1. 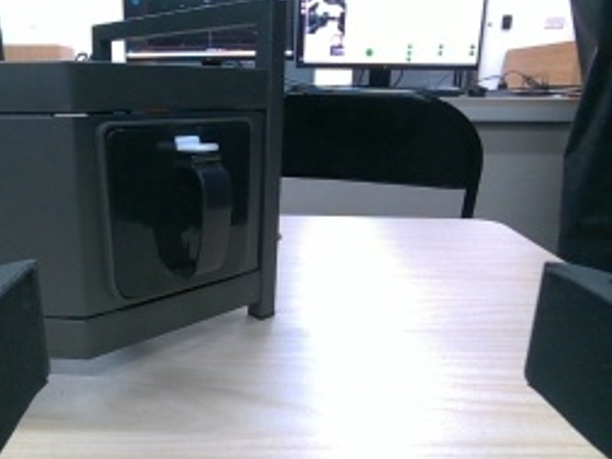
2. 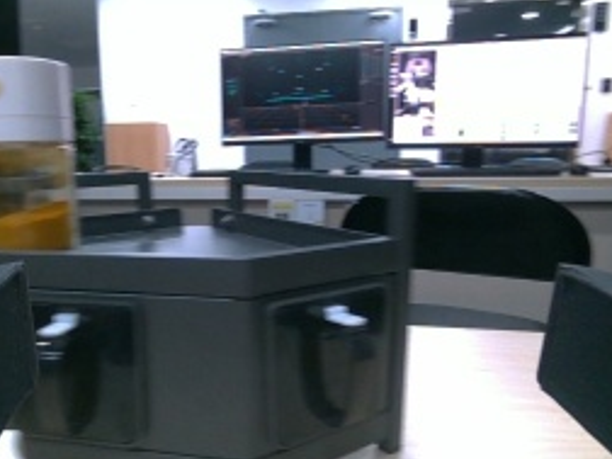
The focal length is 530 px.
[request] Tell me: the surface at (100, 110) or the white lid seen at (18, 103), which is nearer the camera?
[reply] Between the white lid seen at (18, 103) and the surface at (100, 110), the nearer to the camera turns out to be the white lid seen at (18, 103).
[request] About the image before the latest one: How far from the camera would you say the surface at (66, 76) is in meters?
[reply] The distance from the camera to the surface at (66, 76) is 0.17 metres.
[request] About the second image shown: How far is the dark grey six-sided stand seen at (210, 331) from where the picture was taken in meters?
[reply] Seen from the camera, the dark grey six-sided stand seen at (210, 331) lies at a depth of 0.21 metres.
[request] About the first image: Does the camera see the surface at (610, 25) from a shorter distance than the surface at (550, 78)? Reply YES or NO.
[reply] YES.
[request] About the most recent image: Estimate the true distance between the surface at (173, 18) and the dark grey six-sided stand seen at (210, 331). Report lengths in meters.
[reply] The distance from the surface at (173, 18) to the dark grey six-sided stand seen at (210, 331) is 4.12 metres.
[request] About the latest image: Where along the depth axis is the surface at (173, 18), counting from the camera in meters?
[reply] The estimated depth of the surface at (173, 18) from the camera is 3.88 metres.
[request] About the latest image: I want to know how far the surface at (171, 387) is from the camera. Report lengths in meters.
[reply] The surface at (171, 387) is at a depth of 0.22 metres.
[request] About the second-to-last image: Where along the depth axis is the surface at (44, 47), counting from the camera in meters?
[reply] From where the picture was taken, the surface at (44, 47) is about 3.64 metres away.
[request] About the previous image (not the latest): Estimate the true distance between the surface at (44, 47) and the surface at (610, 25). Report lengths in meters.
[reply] Between the surface at (44, 47) and the surface at (610, 25), the distance is 3.58 metres.
